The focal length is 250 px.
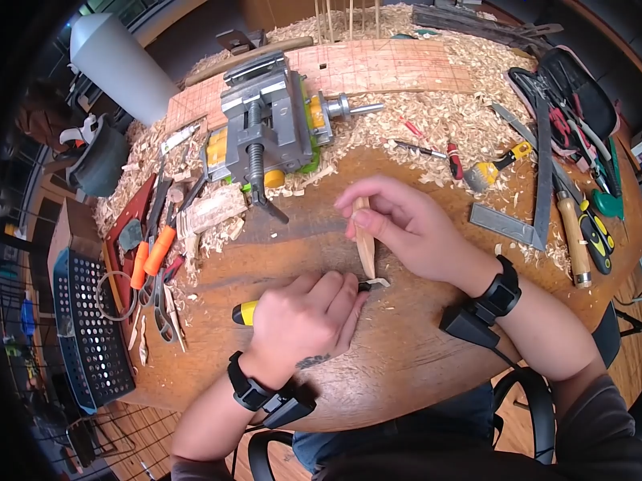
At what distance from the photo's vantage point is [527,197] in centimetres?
25.3

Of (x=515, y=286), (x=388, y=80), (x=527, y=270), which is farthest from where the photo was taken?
(x=388, y=80)

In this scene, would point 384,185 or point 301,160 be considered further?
point 301,160

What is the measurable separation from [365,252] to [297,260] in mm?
92

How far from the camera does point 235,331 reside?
0.979 feet

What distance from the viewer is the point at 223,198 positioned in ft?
1.048

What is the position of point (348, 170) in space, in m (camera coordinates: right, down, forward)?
(0.034, -0.091, 0.312)

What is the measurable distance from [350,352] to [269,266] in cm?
14.4

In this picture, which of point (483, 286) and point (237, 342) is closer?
point (483, 286)

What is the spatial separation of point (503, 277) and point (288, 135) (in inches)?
9.77

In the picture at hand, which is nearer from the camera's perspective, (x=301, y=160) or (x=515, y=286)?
(x=515, y=286)

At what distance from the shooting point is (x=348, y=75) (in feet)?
1.043

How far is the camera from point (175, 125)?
36.7 cm

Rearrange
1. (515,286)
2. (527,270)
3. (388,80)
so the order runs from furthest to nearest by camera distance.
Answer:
(388,80) → (527,270) → (515,286)

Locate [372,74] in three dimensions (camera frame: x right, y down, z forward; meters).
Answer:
(0.067, -0.258, 0.312)

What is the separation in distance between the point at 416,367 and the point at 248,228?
274mm

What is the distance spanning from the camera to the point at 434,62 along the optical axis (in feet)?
0.961

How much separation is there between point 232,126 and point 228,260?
0.171m

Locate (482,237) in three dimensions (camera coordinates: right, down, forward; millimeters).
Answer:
(198, -6, 260)

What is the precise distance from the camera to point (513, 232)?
9.56 inches

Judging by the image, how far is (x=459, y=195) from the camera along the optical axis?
27.4 centimetres

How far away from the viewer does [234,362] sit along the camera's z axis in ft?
0.788

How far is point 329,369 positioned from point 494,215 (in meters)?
0.283
